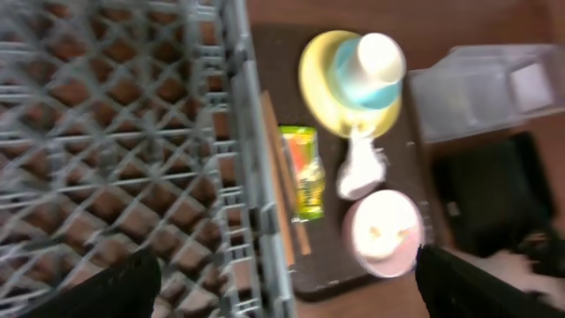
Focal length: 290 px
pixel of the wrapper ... <300, 170>
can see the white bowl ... 1.
